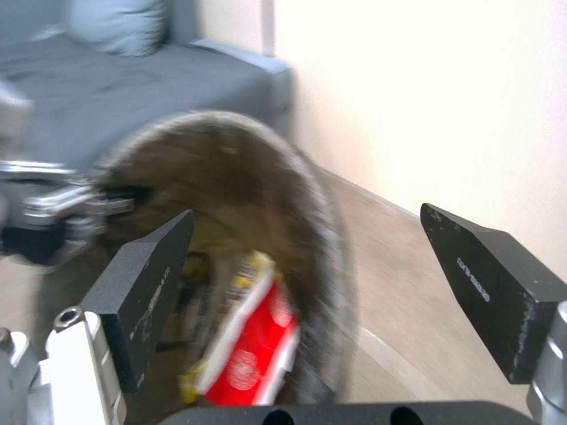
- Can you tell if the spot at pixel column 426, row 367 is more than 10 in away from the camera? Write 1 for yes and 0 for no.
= 1
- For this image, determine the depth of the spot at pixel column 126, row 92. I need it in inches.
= 32.9
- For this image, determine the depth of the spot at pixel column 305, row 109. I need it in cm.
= 108.5
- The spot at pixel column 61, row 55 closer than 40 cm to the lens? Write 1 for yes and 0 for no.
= 0
